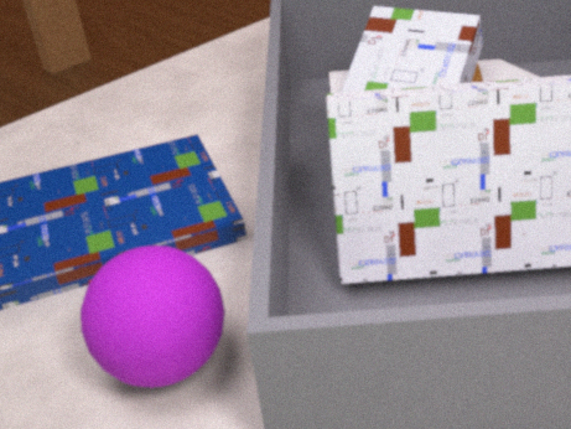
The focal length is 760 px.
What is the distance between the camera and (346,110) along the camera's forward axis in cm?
37.4

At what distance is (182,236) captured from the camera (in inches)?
17.70

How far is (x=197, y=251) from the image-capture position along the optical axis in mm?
457

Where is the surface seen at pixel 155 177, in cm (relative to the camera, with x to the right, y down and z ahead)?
(-8.5, -2.4, 50.6)

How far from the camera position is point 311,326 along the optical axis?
0.290m

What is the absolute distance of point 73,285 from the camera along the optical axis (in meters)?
0.442

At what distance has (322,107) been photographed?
1.939ft

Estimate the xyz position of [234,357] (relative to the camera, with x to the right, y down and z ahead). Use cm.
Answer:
(-2.5, 7.2, 38.5)

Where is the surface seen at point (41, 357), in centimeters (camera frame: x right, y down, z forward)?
(-12.5, 7.4, 40.0)

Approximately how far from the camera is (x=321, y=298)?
41.0cm

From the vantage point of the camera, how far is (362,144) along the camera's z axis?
1.242 feet

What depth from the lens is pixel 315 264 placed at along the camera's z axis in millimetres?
434
